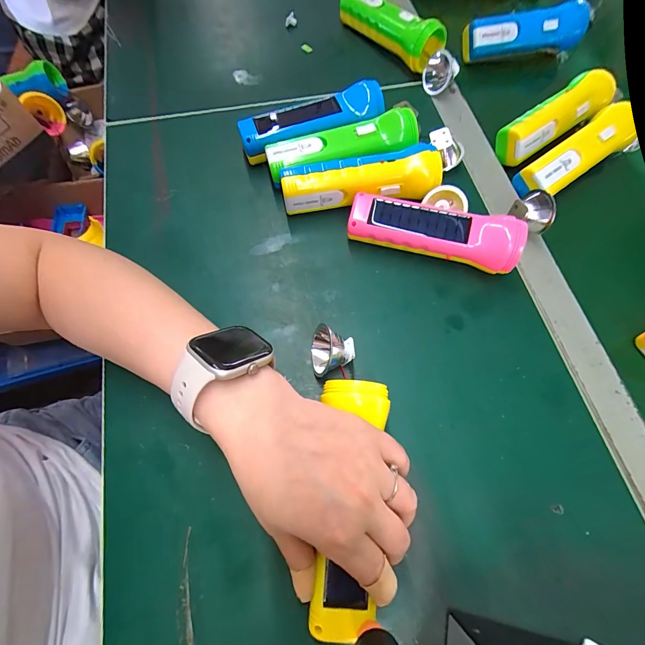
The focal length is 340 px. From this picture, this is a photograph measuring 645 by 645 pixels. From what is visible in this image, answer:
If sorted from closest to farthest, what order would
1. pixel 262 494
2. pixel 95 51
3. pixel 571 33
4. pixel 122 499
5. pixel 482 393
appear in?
pixel 262 494
pixel 122 499
pixel 482 393
pixel 571 33
pixel 95 51

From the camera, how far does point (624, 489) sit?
0.260 metres

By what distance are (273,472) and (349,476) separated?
0.139 feet

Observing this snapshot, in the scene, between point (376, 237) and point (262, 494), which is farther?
point (376, 237)

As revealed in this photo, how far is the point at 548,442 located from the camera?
27.6cm

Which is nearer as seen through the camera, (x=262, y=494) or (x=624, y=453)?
(x=262, y=494)

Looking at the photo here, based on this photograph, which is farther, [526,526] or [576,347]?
[576,347]

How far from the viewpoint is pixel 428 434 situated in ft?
0.938

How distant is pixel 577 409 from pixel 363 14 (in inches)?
19.71

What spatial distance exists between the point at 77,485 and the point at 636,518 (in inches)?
17.70

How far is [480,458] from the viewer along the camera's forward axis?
278 millimetres

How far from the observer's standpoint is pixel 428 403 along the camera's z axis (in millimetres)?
293

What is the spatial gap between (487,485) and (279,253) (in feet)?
0.904

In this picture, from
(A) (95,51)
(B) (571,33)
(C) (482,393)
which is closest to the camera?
(C) (482,393)

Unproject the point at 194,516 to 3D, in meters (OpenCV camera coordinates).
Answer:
(-0.095, 0.145, 0.256)

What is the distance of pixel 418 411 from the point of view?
291 mm

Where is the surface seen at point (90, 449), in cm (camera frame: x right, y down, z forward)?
(-21.9, 11.9, 32.5)

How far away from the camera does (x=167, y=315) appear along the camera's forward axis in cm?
24.1

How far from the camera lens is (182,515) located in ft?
0.840

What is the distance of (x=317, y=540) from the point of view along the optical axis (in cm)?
18.2

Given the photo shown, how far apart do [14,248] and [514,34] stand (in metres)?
0.563

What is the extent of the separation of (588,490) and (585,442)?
0.036 metres

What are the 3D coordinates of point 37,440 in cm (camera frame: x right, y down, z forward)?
(-25.5, 10.6, 30.8)
